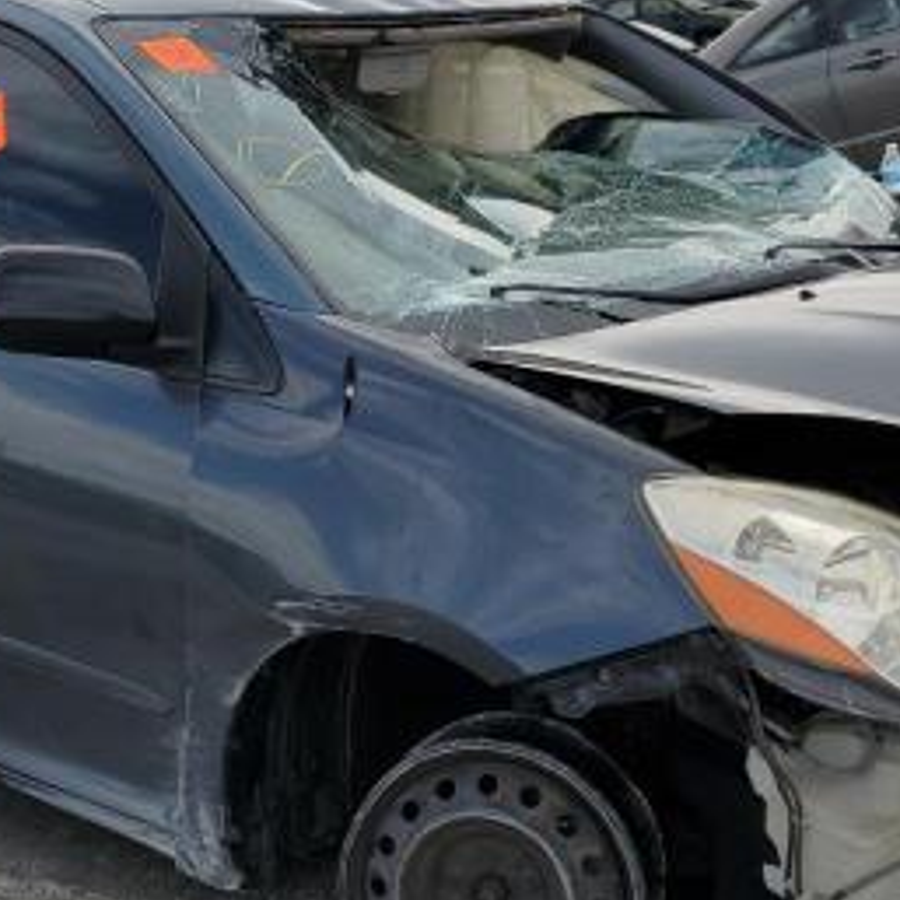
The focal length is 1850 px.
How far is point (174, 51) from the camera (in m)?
3.369
